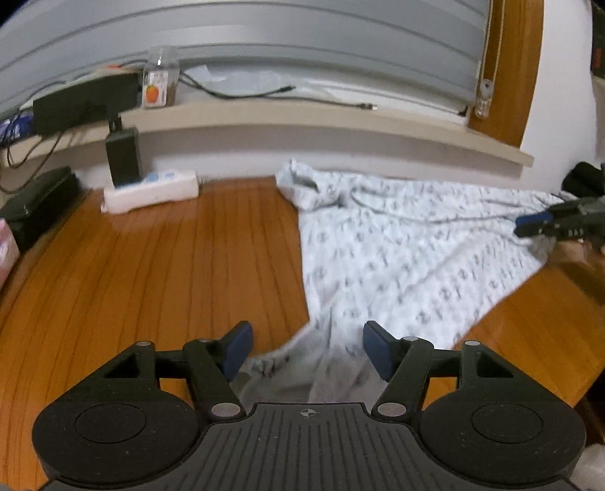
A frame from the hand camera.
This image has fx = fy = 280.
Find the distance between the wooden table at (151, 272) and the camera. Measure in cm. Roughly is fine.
22 cm
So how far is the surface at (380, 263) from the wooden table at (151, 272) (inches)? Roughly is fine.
8 in
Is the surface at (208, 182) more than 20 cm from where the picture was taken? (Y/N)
Y
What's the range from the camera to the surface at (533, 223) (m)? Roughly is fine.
0.28 m
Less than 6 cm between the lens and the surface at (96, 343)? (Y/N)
N
